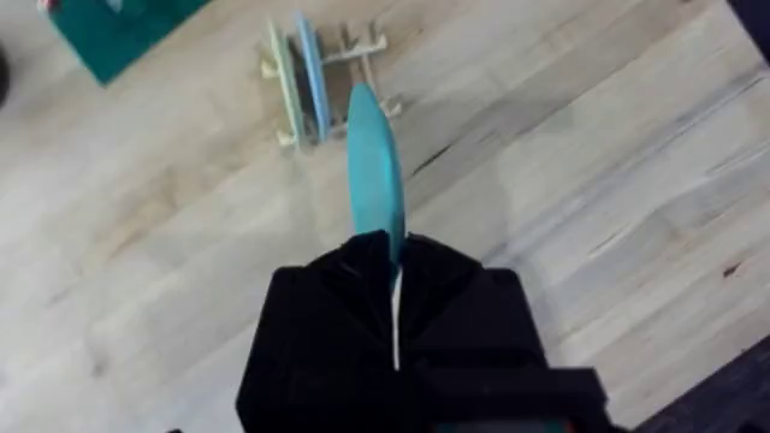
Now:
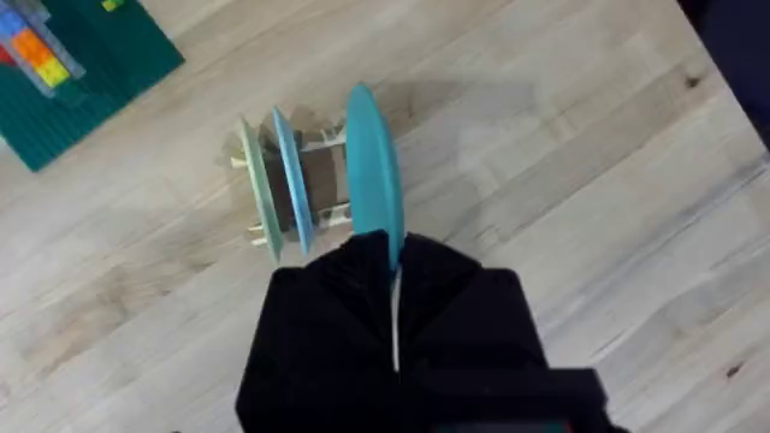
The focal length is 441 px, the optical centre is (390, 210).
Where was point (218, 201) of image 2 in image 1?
[251, 111]
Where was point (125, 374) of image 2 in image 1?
[175, 259]
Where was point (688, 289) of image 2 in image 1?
[685, 191]
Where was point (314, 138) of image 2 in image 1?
[333, 51]
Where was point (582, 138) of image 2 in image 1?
[580, 51]
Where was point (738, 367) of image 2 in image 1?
[735, 267]
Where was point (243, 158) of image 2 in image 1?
[275, 66]
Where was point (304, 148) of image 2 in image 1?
[325, 60]
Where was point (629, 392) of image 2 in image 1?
[626, 288]
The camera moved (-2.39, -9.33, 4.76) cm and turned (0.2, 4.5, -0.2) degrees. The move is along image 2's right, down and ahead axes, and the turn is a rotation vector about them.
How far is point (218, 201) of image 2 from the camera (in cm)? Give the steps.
Same point in image 1: (251, 111)
Lens distortion: small
Corrected for the turn = (251, 111) rotated by (-0.2, -4.5, 0.2) degrees = (212, 109)
Shift in y = 109 - 201 = -92 px
Pixels from centre = 109 - 210 = -101 px
Depth = (focal length × move down - pixels from centre × move ahead) / shift = (441 × (-9.33) - (-101) × 4.76) / (-92) = (-4114.53 - (-480.76)) / (-92) = -3633.77 / (-92) = 39.5 cm
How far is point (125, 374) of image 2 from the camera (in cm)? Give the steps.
Same point in image 1: (175, 259)
Lens distortion: small
Corrected for the turn = (175, 259) rotated by (-0.2, -4.5, 0.2) degrees = (130, 262)
Shift in y = 262 - 374 = -112 px
Pixels from centre = 262 - 210 = 52 px
Depth = (focal length × move down - pixels from centre × move ahead) / shift = (441 × (-9.33) - 52 × 4.76) / (-112) = (-4114.53 - 247.52) / (-112) = -4362.05 / (-112) = 38.9 cm
